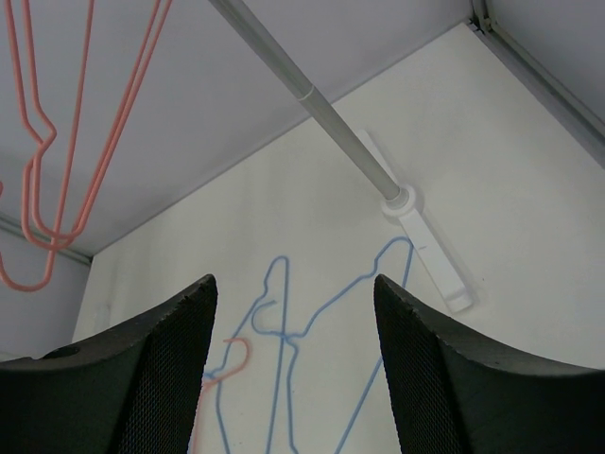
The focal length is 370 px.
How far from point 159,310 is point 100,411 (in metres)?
0.043

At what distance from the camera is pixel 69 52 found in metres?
0.680

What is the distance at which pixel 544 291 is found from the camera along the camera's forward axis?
0.407m

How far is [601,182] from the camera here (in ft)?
1.408

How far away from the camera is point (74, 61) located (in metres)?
0.692

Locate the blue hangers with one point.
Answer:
(285, 313)

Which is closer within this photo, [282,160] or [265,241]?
[265,241]

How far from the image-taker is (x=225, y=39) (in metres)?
0.697

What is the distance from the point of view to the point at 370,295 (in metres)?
0.525

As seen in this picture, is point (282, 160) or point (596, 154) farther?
point (282, 160)

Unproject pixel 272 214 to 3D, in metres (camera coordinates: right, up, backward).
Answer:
(-0.058, 0.031, -0.727)

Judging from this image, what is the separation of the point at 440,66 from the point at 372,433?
24.04 inches

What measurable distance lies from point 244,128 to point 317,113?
0.480 m

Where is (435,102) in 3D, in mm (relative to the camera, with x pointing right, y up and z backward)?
(229, 220, -635)

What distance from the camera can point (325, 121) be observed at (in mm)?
412

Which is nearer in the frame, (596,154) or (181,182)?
(596,154)

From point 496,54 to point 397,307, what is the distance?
2.169 ft

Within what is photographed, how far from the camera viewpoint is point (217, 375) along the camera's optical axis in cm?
60.7
